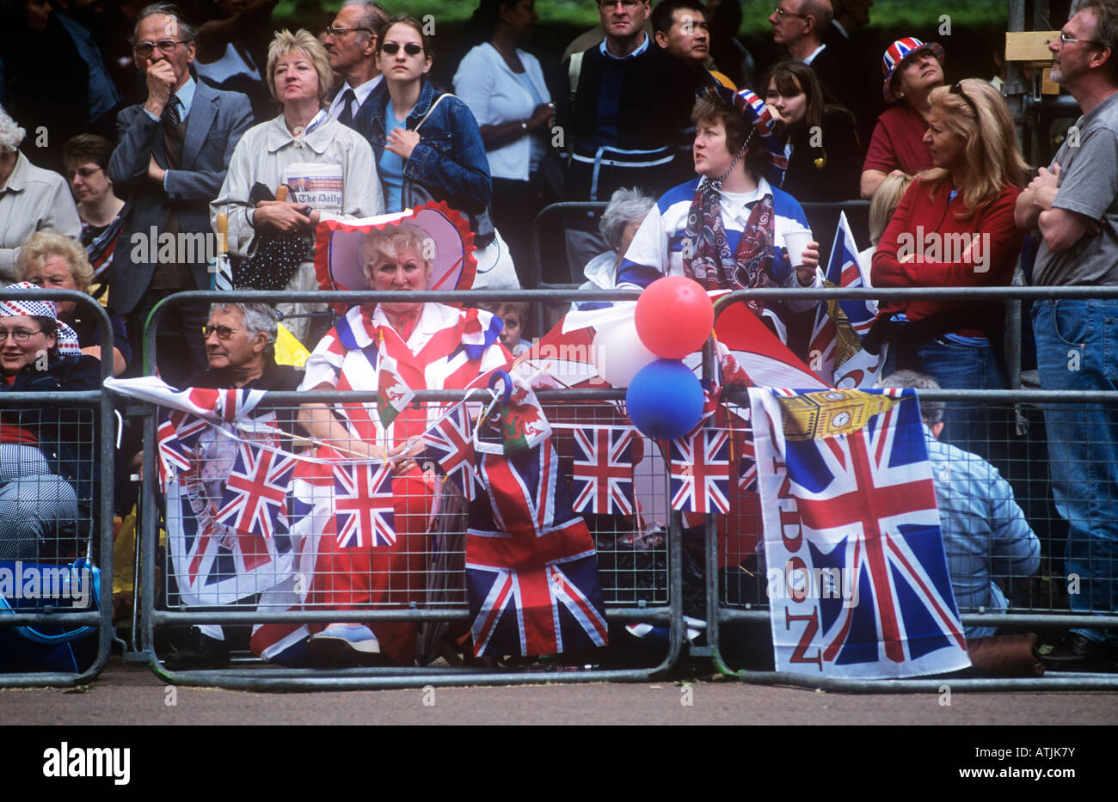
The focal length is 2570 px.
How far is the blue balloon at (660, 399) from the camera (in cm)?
955.5
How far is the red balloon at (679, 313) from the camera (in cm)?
960.2
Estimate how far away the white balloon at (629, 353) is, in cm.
1009.4
